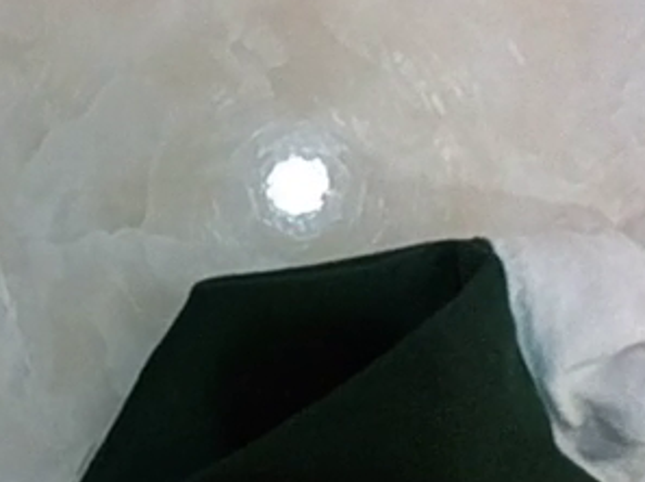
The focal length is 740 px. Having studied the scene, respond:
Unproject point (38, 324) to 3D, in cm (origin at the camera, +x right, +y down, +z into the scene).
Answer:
(-6.3, 1.9, 15.5)

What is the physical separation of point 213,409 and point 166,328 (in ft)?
0.093

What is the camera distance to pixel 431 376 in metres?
0.111

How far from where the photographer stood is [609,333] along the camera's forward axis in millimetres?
122

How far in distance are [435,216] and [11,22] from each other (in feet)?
0.355

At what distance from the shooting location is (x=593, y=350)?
12.2 centimetres

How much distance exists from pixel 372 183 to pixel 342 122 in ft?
0.049

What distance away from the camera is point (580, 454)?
0.403ft

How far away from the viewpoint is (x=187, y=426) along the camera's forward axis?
0.441 ft

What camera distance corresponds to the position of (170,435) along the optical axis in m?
0.135

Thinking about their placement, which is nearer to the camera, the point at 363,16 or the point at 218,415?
the point at 218,415

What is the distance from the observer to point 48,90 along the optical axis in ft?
0.523

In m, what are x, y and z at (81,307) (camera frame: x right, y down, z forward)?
(-0.053, 0.014, 0.156)

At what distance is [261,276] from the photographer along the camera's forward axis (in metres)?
0.148

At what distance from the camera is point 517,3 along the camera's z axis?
16.3 centimetres

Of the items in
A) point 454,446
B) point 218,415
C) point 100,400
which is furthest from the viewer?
point 100,400

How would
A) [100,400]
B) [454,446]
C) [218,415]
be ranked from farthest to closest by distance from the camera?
[100,400], [218,415], [454,446]

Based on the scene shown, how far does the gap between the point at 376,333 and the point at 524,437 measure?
0.110 feet

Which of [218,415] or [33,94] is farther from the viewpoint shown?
[33,94]

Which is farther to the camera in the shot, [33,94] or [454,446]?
[33,94]

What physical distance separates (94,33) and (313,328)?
8.5cm

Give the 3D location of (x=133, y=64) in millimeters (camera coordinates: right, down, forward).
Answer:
(-42, -40, 160)
